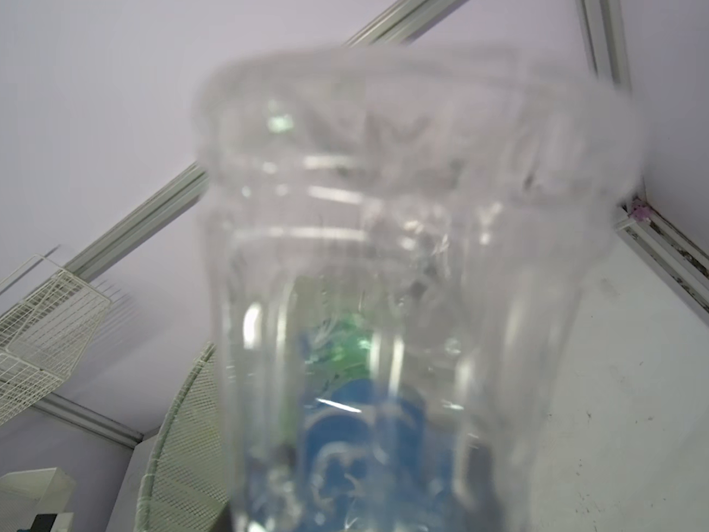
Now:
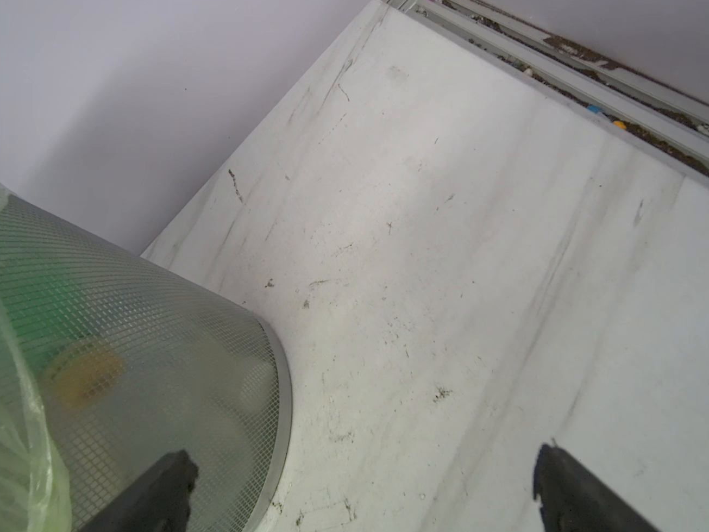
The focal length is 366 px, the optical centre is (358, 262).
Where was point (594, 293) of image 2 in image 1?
out of view
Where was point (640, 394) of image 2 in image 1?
out of view
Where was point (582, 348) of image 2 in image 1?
out of view
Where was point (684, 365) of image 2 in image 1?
out of view
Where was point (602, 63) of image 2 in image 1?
out of view
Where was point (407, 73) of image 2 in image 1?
[617, 292]
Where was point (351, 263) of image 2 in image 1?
[549, 430]
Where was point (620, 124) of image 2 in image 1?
out of view
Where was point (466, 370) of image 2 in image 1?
out of view
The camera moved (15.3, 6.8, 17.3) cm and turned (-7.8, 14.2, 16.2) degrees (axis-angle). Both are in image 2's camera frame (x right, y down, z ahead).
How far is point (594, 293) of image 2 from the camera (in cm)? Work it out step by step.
Match in image 1: out of view, so can't triangulate
Estimated depth ≈ 22.1 cm
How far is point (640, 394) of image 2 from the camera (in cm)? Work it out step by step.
Match in image 1: out of view, so can't triangulate
Estimated depth ≈ 19.4 cm
